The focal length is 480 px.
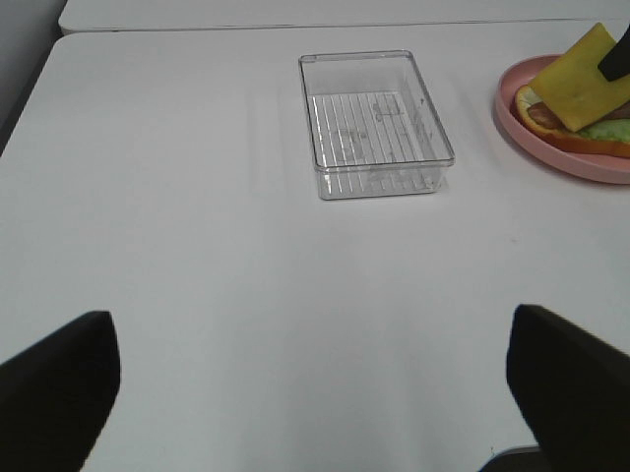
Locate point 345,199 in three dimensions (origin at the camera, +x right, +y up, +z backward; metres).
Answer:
(0.032, 0.015, -0.487)

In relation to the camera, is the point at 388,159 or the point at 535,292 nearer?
the point at 535,292

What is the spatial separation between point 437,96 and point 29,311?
48.7 centimetres

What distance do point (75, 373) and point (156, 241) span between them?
36.0cm

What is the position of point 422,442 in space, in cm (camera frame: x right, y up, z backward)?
(7.6, -15.8, -33.8)

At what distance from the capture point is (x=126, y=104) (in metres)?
0.576

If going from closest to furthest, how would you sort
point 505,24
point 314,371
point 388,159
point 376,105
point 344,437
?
point 344,437 < point 314,371 < point 388,159 < point 376,105 < point 505,24

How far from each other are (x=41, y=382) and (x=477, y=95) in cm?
59.8

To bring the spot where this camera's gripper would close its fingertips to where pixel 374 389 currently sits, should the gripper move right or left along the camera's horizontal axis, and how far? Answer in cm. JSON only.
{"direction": "right", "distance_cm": 4.6}

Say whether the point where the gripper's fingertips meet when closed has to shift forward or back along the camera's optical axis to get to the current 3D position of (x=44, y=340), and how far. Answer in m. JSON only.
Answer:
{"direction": "back", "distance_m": 0.022}

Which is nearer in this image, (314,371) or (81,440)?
(81,440)

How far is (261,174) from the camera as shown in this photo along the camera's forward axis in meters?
0.506

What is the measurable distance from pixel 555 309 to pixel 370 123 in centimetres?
27.7

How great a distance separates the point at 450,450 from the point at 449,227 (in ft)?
0.661

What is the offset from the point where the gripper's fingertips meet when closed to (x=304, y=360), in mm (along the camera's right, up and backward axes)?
(-6, -81, -255)

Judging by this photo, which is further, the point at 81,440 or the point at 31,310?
the point at 31,310

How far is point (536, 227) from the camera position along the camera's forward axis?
46.8cm

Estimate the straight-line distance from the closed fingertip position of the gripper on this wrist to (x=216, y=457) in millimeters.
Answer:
256

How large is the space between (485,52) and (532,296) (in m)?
0.384

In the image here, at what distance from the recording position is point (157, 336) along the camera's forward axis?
0.386 metres

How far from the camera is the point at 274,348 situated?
0.381 meters

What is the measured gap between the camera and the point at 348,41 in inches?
26.60

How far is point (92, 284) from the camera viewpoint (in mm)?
416

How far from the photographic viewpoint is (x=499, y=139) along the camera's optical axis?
1.803 feet

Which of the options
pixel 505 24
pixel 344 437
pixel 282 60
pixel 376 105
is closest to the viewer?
pixel 344 437

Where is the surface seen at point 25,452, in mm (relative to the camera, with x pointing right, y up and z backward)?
(-49, -41, -84)

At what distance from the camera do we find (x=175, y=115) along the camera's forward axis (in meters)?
0.566
